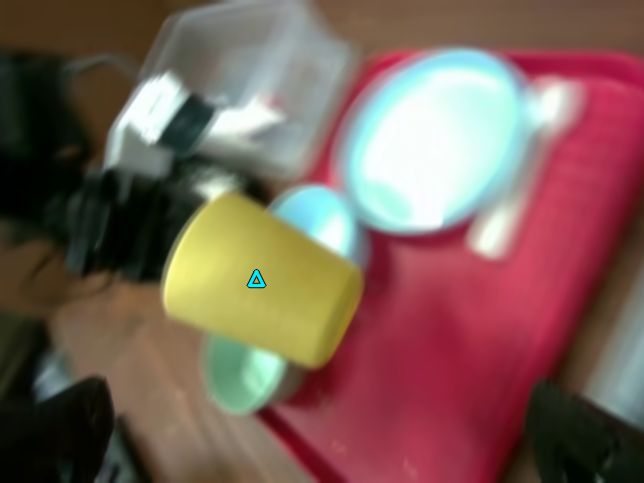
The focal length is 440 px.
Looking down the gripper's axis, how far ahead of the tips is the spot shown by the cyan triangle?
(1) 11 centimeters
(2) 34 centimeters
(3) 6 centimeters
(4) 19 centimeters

1

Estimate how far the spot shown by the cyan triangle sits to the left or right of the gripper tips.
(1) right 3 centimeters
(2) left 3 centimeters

2

